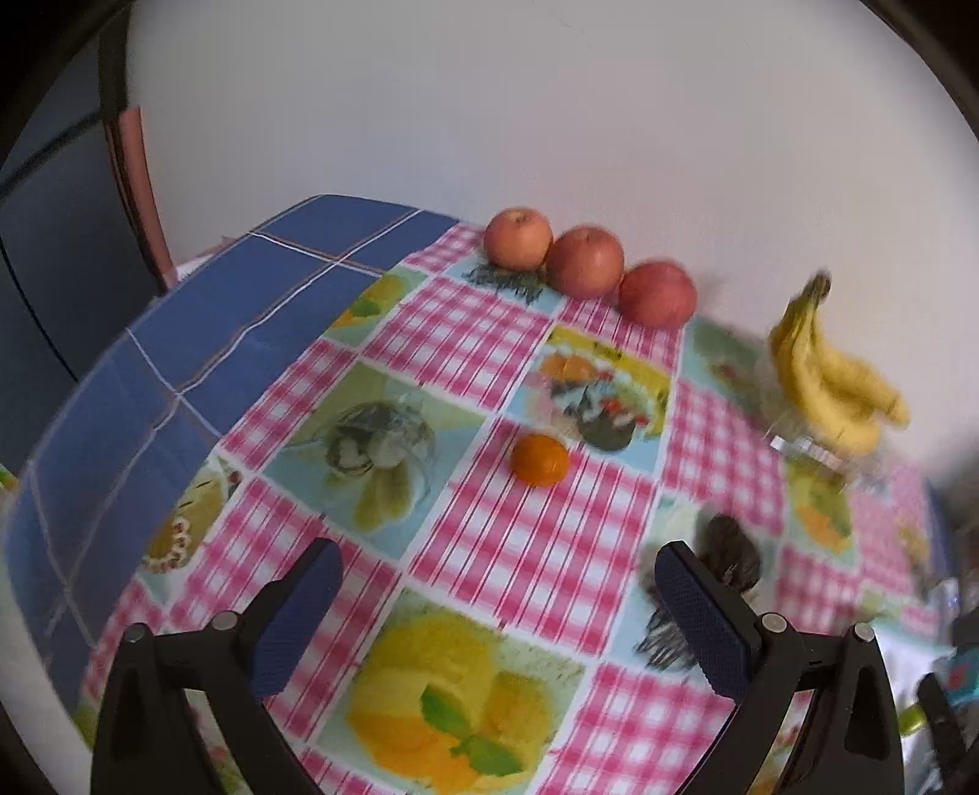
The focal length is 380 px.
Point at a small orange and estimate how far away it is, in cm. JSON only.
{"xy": [538, 462], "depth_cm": 21.7}
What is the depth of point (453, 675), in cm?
16.8
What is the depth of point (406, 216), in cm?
42.5
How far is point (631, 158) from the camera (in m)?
0.295
